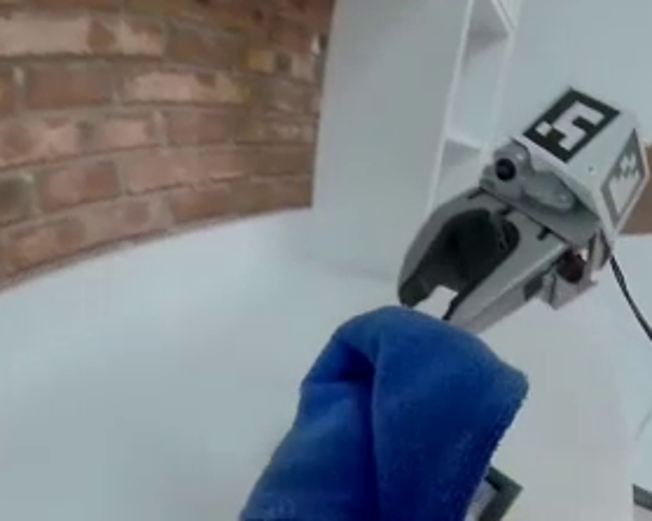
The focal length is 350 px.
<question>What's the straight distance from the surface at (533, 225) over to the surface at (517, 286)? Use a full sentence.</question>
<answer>The direct distance between the surface at (533, 225) and the surface at (517, 286) works out to 1.9 inches.</answer>
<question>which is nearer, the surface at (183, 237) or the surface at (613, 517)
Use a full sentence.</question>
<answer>Of the surface at (613, 517) and the surface at (183, 237), the one nearer the lens is the surface at (613, 517).</answer>
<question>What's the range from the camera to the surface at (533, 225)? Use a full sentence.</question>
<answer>From where the picture was taken, the surface at (533, 225) is about 8.4 inches away.</answer>
